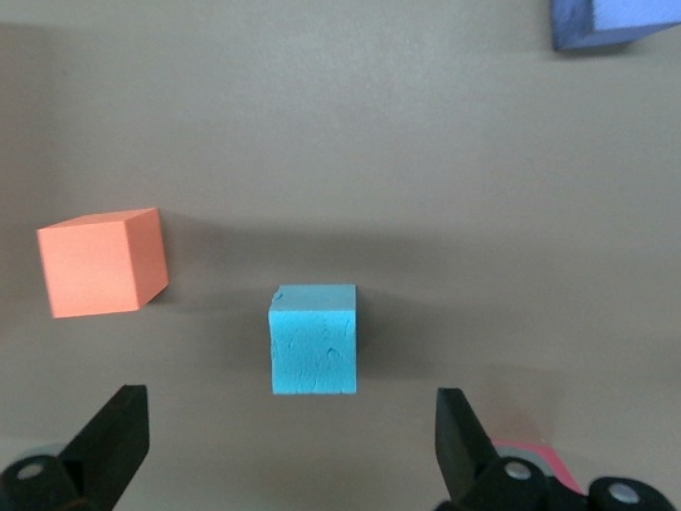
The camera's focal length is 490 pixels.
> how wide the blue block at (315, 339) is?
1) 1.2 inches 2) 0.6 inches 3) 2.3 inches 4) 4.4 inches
3
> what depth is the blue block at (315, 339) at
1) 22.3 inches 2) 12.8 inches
2
